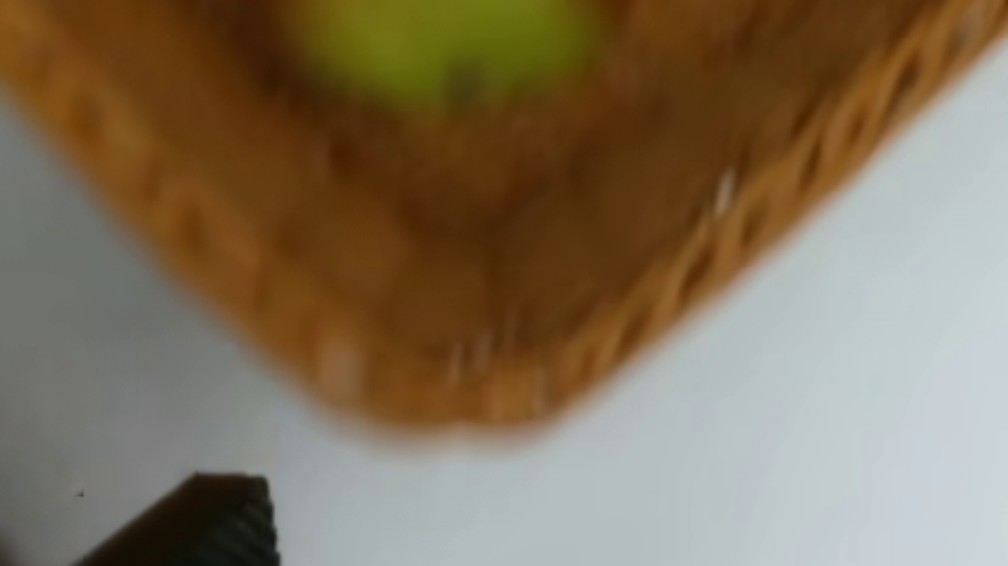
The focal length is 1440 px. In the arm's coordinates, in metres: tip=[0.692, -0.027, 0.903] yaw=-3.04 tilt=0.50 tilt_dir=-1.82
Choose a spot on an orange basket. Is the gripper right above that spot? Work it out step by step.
Orange basket: pixel (452, 271)
Where the gripper would land: (607, 396)
Error right in the picture ≈ -0.023 m
Error up in the picture ≈ 0.019 m
Picture right, in the arm's axes = (cos(yaw), sin(yaw)) = (cos(-3.04), sin(-3.04)) = (-0.995, -0.101)
Picture up, in the arm's axes = (-sin(yaw), cos(yaw)) = (0.101, -0.995)
Move = error right · picture right + error up · picture up = -0.023 · (-0.995, -0.101) + 0.019 · (0.101, -0.995) = (0.025, -0.017) m
Goal = tip + move = (0.692, -0.027) + (0.025, -0.017) = (0.717, -0.044) m
Length of the move = √(0.025² + (-0.017)²) = 0.030 m
Lined up (within 0.02 m)? 0.030 ≥ 0.02, so no
